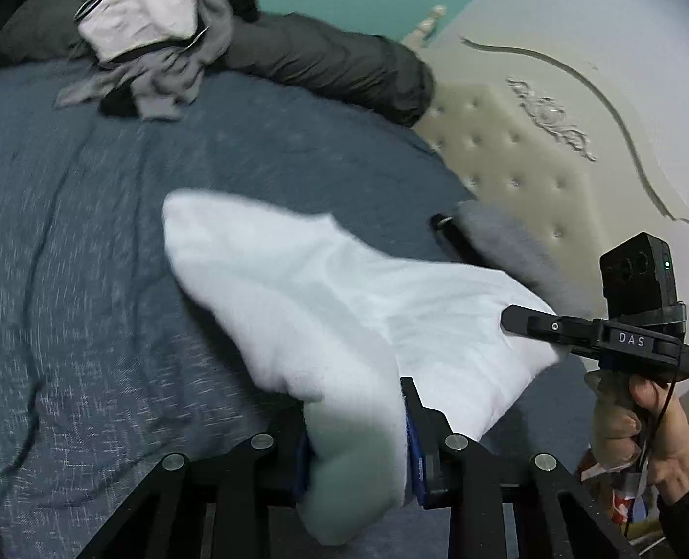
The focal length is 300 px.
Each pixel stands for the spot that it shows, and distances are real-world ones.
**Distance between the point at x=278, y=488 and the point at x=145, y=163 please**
About 41.0 cm

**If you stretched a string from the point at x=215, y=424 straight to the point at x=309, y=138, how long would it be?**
About 57.6 cm

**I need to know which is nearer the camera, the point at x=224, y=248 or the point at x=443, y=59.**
The point at x=224, y=248

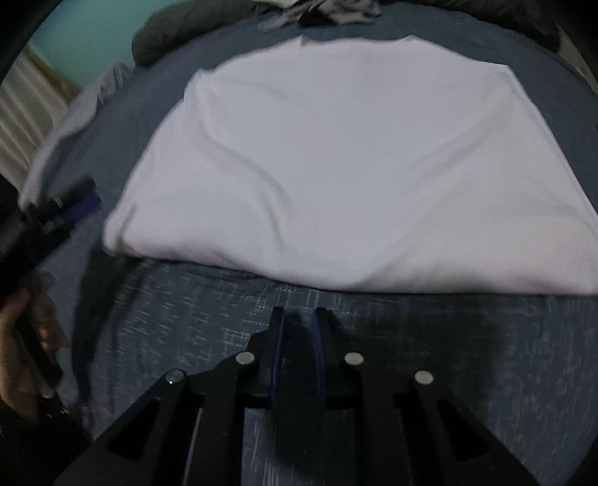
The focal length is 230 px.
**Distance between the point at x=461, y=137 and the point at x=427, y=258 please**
About 8.7 cm

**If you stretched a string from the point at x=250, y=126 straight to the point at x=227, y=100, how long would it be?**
About 6.4 cm

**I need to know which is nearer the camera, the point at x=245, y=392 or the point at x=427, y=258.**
The point at x=245, y=392

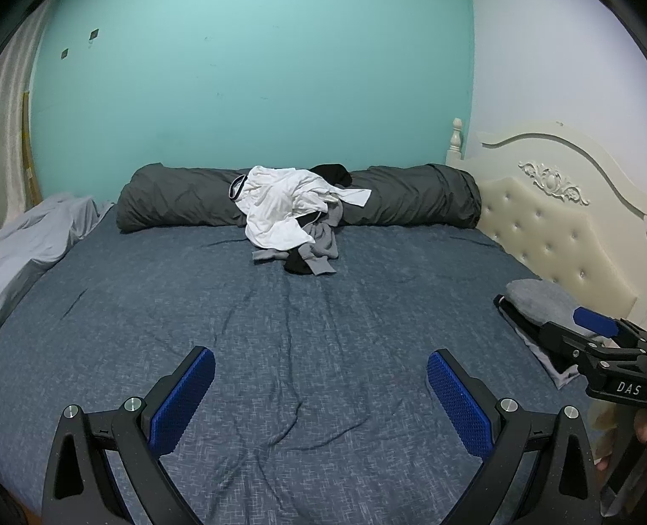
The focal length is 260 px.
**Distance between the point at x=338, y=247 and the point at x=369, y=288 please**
About 25.6 cm

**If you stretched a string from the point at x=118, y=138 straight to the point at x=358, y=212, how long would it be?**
About 135.4 cm

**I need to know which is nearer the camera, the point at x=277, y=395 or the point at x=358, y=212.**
The point at x=277, y=395

